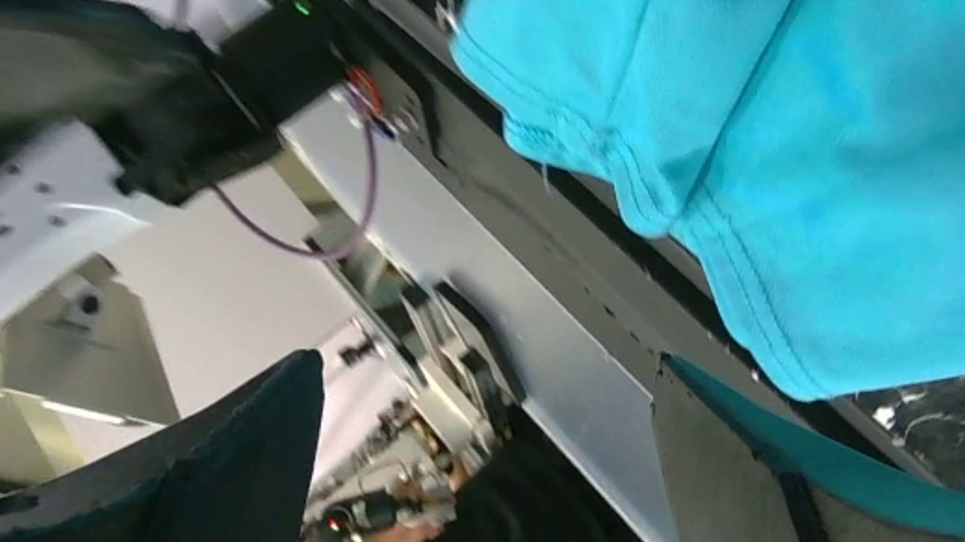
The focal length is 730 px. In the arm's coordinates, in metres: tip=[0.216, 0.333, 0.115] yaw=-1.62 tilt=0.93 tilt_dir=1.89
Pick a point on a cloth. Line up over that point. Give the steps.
Cloth: pixel (795, 26)
Going straight down, the gripper lands at: (806, 108)
Offset right in the picture ≈ -0.012 m
Offset up in the picture ≈ 0.018 m
Picture right, in the arm's axes = (cos(yaw), sin(yaw)) = (cos(-1.62), sin(-1.62)) = (-0.049, -0.999)
Picture up, in the arm's axes = (-sin(yaw), cos(yaw)) = (0.999, -0.049)
Move = offset right × picture right + offset up × picture up = -0.012 × (-0.049, -0.999) + 0.018 × (0.999, -0.049) = (0.019, 0.011) m
Target = tip + move = (0.216, 0.333) + (0.019, 0.011) = (0.235, 0.344) m
Length of the move = √(0.019² + 0.011²) = 0.022 m
Lined up before moving (within 0.02 m)? 0.022 ≥ 0.02, so no
